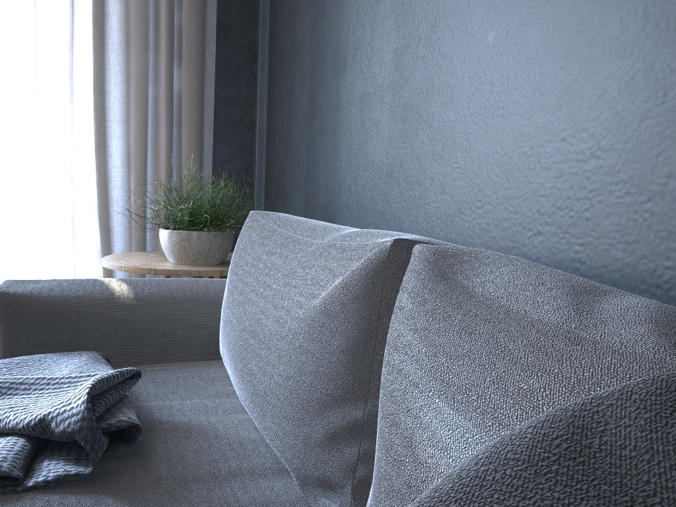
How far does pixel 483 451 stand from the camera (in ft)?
0.95

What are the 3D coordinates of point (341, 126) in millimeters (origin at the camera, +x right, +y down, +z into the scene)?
(11, -403, 1729)

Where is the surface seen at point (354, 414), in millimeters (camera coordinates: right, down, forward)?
(21, 192, 738)

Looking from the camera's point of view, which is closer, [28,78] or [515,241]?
[515,241]

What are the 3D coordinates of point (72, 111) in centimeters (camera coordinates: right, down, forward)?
(-108, -62, 239)

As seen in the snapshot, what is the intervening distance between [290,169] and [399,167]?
987 mm

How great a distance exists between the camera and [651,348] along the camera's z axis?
1.22ft

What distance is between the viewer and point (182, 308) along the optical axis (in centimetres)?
149

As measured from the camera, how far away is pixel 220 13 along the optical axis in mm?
2733

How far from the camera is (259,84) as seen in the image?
9.23 feet

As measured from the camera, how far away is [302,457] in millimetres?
784

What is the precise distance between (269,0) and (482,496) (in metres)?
2.73

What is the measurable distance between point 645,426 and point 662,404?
2 cm

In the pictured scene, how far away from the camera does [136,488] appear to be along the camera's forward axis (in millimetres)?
825

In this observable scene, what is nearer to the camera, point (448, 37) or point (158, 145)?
point (448, 37)

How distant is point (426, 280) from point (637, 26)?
447mm

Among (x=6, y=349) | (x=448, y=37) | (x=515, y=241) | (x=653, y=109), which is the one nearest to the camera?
(x=653, y=109)

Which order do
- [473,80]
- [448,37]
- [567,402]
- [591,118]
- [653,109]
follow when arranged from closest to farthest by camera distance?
[567,402] → [653,109] → [591,118] → [473,80] → [448,37]

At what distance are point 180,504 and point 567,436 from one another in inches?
25.8

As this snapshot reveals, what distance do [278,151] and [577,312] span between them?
2102mm

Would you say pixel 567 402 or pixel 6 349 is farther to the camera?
pixel 6 349

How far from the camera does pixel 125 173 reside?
2.52 m

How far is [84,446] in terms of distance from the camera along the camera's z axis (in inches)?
32.3
